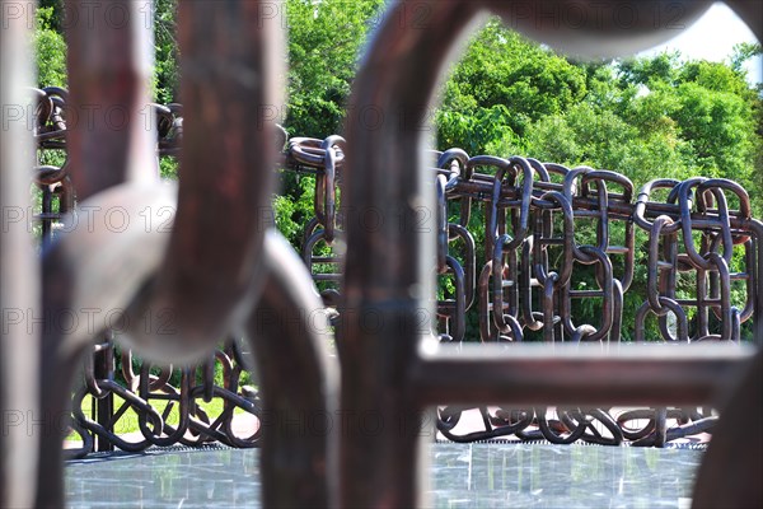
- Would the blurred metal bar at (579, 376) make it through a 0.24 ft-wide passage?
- yes
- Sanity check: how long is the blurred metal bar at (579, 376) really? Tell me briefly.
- About 0.8 ft.
